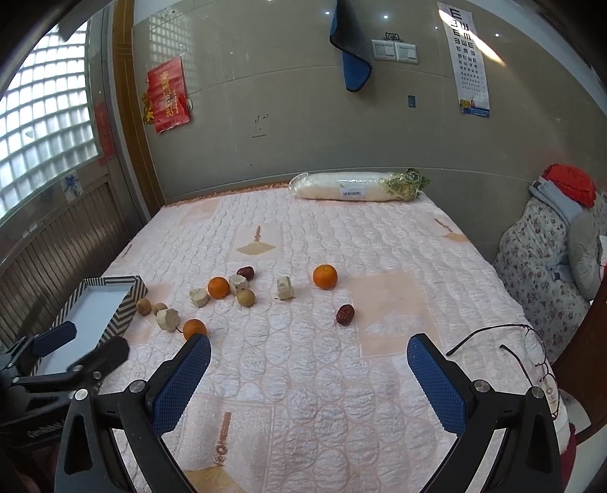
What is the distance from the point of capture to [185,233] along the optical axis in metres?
0.526

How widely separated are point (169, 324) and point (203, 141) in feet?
2.414

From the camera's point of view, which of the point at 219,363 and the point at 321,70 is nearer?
the point at 219,363

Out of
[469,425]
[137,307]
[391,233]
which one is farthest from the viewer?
[391,233]

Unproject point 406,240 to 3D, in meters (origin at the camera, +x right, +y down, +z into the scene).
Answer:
(0.187, -0.054, 0.401)

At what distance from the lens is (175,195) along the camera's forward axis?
0.850 metres

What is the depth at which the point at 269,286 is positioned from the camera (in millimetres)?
349

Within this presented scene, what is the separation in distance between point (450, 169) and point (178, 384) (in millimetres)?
1071

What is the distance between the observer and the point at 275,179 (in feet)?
2.724

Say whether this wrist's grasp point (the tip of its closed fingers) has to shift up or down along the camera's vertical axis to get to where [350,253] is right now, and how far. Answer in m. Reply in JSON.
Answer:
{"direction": "up", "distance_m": 0.064}

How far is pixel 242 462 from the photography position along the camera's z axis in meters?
0.158

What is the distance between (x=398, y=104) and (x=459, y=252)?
2.088ft

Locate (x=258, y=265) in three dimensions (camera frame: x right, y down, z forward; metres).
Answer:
(-0.077, -0.006, 0.390)

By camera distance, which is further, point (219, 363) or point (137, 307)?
point (137, 307)

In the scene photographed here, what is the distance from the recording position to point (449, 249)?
0.363m

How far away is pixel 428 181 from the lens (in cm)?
50.2

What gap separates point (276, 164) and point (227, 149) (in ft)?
0.647

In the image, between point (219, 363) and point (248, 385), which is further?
point (219, 363)

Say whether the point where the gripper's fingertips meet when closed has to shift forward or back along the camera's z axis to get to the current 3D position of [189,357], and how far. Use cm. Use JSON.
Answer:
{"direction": "back", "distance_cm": 4.3}

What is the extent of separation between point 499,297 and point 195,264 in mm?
527

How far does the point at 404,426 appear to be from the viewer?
0.558 feet

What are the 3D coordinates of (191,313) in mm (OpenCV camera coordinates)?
(-169, 66, 317)

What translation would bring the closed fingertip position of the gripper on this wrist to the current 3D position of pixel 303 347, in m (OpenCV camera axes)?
(-0.003, 0.054, 0.130)

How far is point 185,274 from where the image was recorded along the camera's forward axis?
0.392 metres

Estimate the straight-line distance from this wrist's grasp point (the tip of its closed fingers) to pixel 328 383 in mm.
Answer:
124

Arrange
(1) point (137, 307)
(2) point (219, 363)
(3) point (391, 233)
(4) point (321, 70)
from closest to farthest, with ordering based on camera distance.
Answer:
(2) point (219, 363)
(1) point (137, 307)
(3) point (391, 233)
(4) point (321, 70)

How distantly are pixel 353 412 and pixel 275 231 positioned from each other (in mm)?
372
